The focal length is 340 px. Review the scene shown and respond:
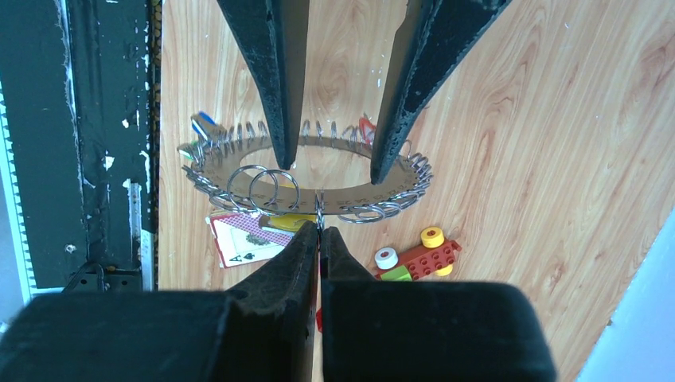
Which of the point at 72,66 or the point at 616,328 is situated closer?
the point at 72,66

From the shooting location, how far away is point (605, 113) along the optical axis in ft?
1.388

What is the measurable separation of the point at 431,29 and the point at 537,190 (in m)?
0.445

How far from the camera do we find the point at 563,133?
16.65 inches

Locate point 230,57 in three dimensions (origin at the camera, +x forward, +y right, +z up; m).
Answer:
(0.324, -0.098, 0.125)

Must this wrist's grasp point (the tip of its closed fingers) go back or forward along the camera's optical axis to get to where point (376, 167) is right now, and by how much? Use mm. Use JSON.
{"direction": "back", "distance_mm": 24}

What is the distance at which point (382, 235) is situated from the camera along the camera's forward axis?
428mm

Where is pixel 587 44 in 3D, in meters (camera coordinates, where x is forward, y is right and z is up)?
(0.385, 0.289, 0.164)

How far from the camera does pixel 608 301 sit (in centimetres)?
55.7

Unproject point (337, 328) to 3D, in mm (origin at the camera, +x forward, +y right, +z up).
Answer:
(32, 0, -13)

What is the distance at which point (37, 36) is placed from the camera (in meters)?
0.287

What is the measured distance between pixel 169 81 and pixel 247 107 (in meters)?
0.075

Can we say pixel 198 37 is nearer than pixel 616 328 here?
Yes

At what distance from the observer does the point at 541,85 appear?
0.393m

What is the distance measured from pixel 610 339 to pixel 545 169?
0.393 m

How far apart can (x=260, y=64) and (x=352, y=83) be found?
274 mm

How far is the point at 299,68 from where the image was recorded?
0.390ft

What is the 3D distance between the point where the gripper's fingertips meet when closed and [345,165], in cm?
24.0

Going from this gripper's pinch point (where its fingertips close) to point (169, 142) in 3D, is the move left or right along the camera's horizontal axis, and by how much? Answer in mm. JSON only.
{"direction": "left", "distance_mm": 160}

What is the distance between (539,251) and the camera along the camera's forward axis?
48.7cm

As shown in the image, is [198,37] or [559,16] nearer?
[198,37]

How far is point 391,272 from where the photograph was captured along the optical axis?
0.413m

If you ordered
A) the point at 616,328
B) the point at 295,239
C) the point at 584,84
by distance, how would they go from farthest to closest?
1. the point at 616,328
2. the point at 584,84
3. the point at 295,239

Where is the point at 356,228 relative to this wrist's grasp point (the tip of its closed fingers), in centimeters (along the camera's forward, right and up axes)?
(26.9, 3.3, -3.1)

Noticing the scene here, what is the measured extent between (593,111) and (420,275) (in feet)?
0.970

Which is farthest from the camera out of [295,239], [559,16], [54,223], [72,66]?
[559,16]

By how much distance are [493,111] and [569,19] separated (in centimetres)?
12.3
